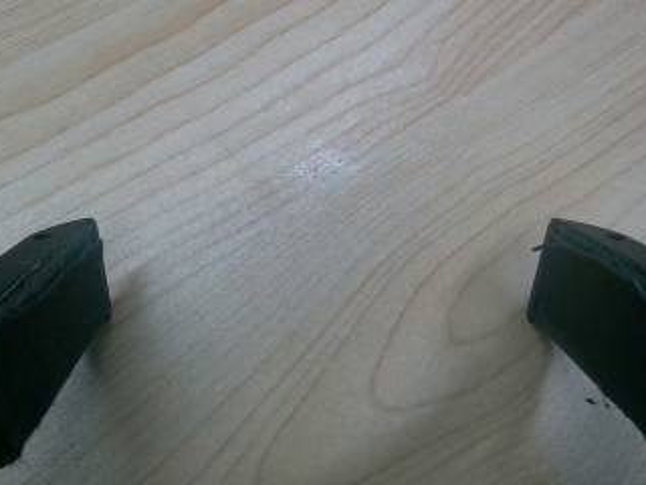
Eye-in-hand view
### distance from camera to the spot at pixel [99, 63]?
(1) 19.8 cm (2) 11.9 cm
2

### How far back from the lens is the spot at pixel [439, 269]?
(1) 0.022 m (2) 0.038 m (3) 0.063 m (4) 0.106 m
4

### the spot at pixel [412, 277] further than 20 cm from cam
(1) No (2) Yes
1

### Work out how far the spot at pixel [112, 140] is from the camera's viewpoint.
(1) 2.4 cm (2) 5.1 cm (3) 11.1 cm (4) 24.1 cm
3

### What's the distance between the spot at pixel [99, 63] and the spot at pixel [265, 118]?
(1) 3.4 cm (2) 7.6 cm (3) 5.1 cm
3

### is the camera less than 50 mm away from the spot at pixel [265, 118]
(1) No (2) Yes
1

